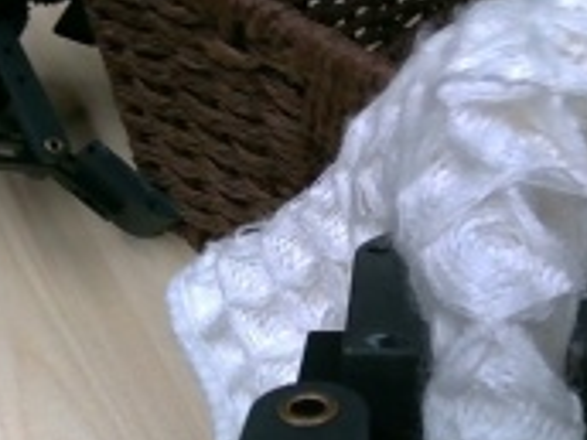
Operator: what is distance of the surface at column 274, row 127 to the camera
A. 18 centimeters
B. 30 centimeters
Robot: A
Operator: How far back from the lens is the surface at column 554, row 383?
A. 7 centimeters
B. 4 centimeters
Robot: A
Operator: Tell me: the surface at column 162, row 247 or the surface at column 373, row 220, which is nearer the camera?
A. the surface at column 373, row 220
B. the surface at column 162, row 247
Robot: A
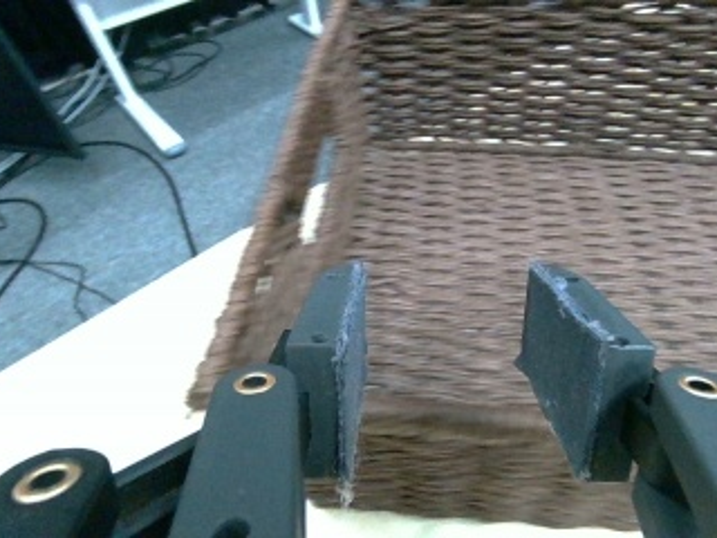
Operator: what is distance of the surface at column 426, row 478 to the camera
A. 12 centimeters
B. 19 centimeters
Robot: B
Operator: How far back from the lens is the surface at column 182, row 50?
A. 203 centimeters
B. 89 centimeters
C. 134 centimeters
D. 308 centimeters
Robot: A
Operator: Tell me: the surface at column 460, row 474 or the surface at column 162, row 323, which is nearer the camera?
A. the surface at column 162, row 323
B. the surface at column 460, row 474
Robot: B
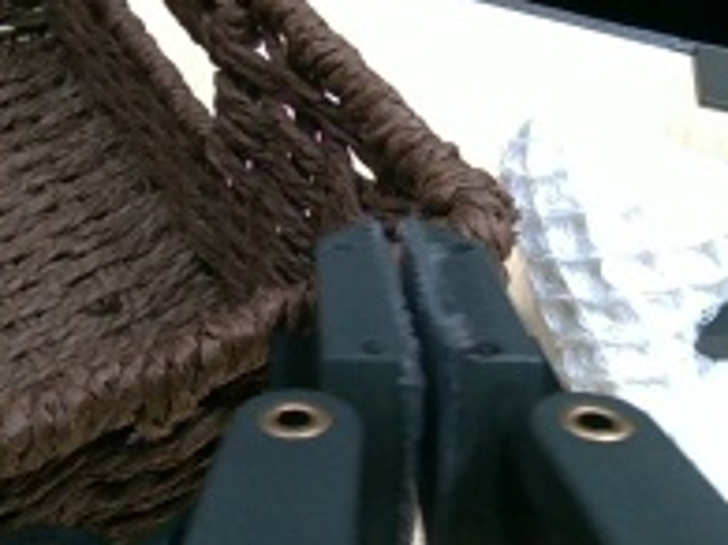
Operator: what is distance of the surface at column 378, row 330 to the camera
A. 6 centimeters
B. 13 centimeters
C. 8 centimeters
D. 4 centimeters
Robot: C
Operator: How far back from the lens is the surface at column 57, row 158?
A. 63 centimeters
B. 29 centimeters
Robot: B
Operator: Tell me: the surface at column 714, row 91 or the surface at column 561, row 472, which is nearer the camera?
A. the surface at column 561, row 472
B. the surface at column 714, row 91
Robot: A
